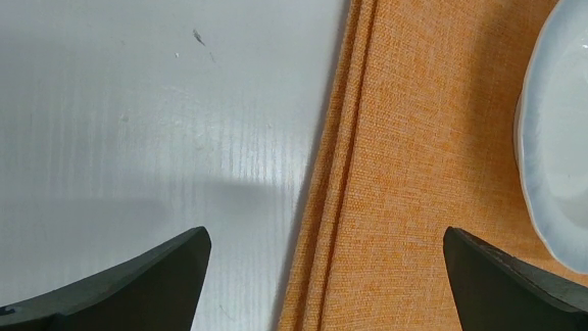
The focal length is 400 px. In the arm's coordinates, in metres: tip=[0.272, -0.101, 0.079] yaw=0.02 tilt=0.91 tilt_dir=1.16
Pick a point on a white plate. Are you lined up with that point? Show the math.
White plate: at (584, 125)
Going straight down, the gripper lands at: (266, 213)
Gap right in the picture ≈ 0.236 m
Gap up in the picture ≈ 0.052 m
Picture right, in the arm's axes = (cos(yaw), sin(yaw)) = (cos(0.02), sin(0.02)) = (1.000, 0.020)
Picture up, in the arm's axes = (-sin(yaw), cos(yaw)) = (-0.020, 1.000)
Move = gap right × picture right + gap up × picture up = 0.236 × (1.000, 0.020) + 0.052 × (-0.020, 1.000) = (0.235, 0.057) m
Target = tip + move = (0.272, -0.101) + (0.235, 0.057) = (0.507, -0.044) m
Distance to move = √(0.235² + 0.057²) = 0.242 m
Lined up (within 0.02 m)? 0.242 ≥ 0.02, so no
